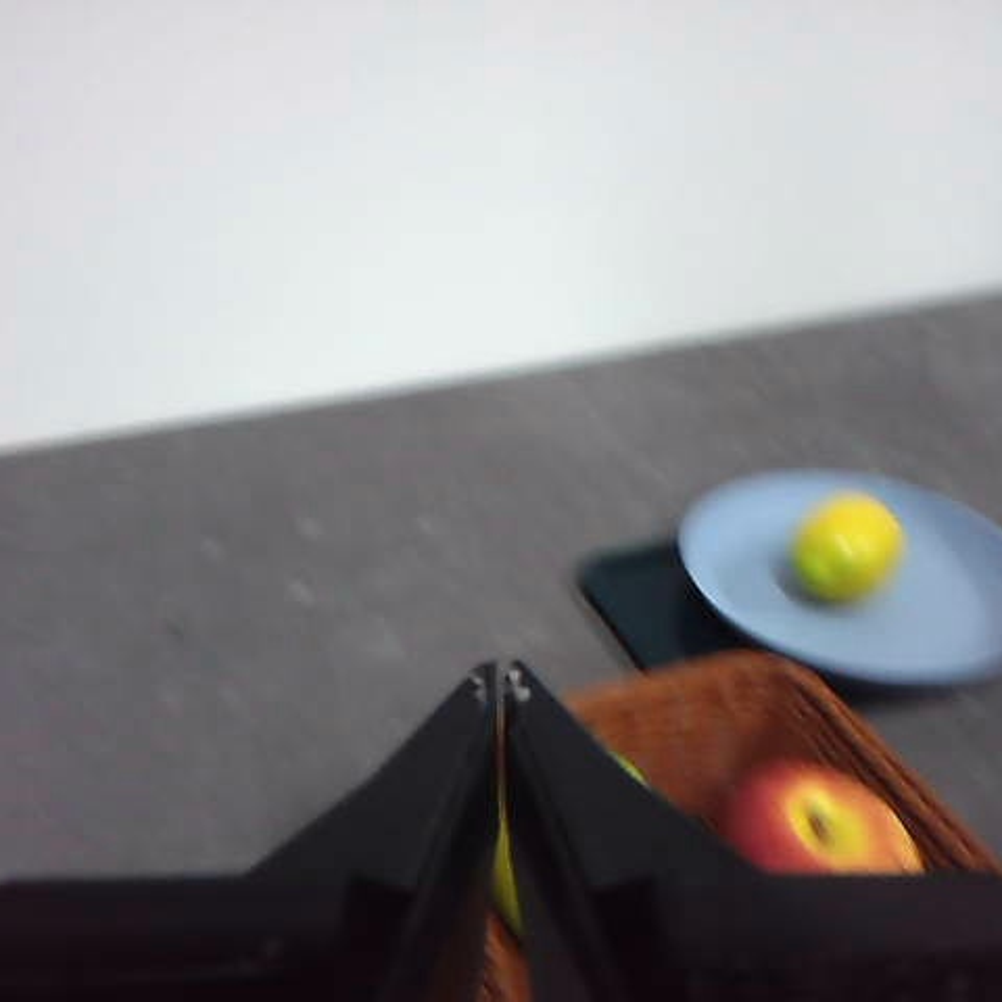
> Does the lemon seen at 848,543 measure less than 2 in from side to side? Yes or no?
No.
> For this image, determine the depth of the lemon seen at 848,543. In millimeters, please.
542 mm.
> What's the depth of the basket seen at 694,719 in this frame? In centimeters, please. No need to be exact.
The camera is 43 cm from the basket seen at 694,719.
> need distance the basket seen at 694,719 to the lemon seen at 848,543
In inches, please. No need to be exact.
I get 7 in.
